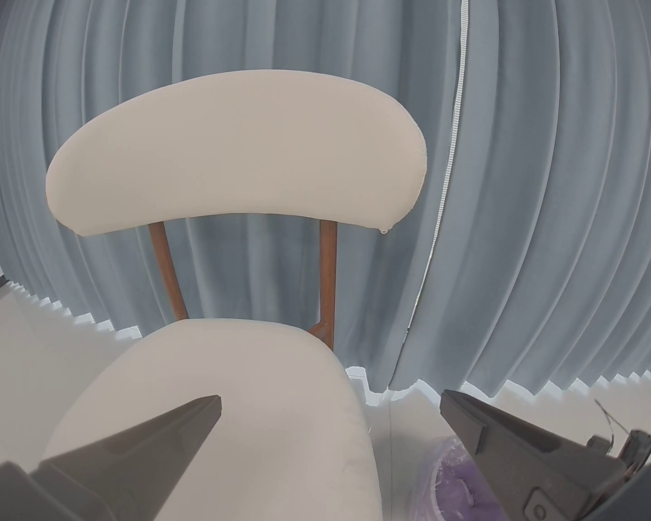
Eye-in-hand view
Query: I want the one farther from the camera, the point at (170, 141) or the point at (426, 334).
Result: point at (426, 334)
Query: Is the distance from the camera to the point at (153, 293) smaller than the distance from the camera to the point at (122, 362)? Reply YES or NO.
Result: NO
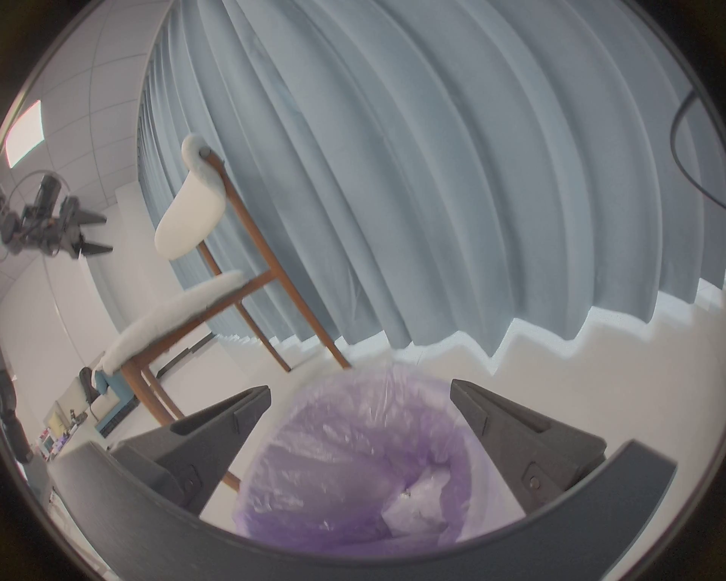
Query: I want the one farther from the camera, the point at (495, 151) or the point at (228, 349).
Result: point at (228, 349)
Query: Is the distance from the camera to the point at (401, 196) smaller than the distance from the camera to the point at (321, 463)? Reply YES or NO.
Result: NO
